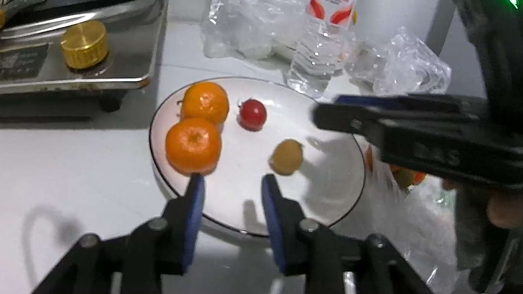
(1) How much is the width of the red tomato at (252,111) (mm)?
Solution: Probably around 25 millimeters.
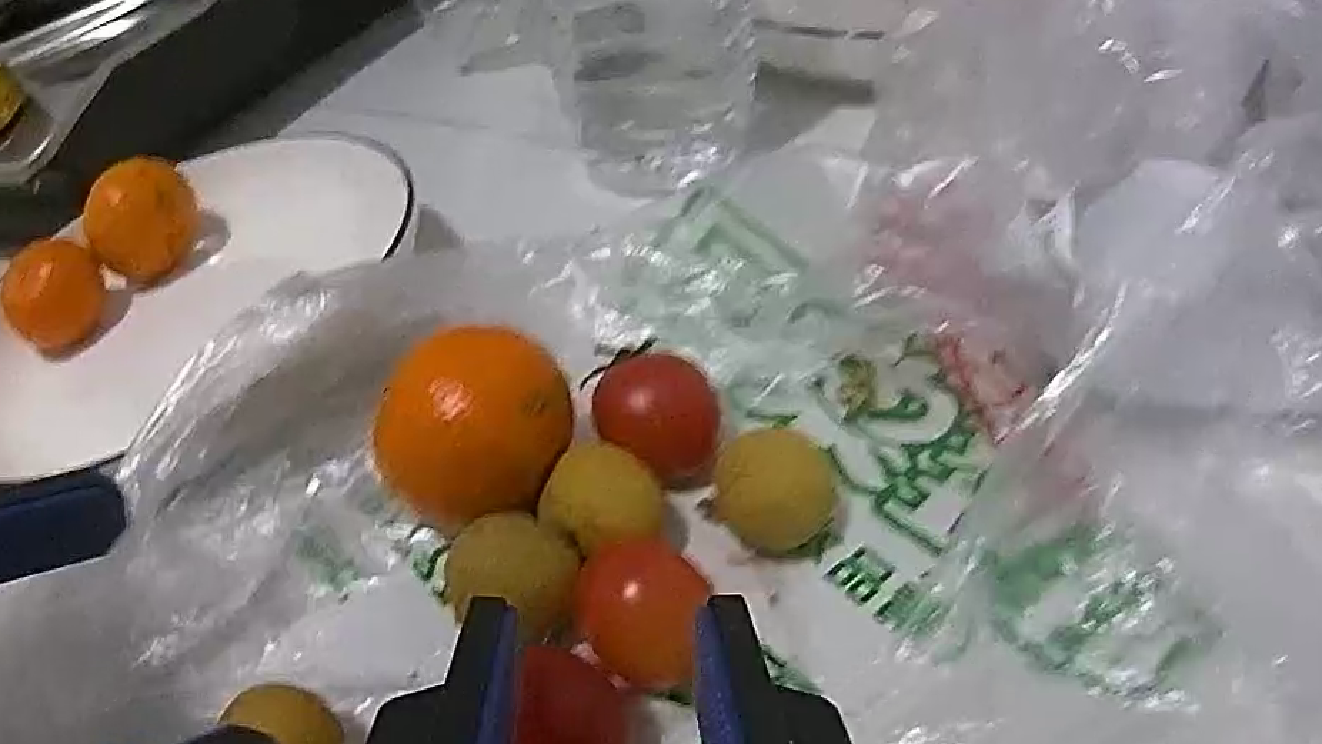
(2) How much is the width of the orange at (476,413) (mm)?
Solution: Probably around 37 millimeters.
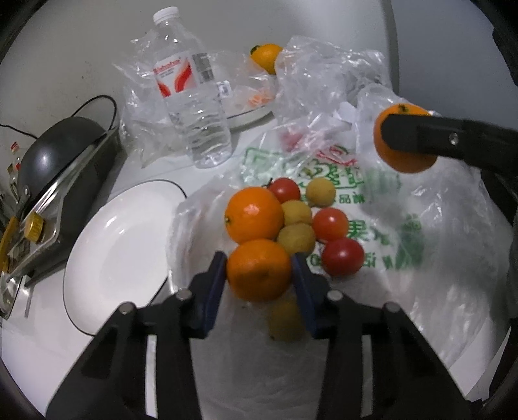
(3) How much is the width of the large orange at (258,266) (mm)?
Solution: Probably around 36 millimeters.
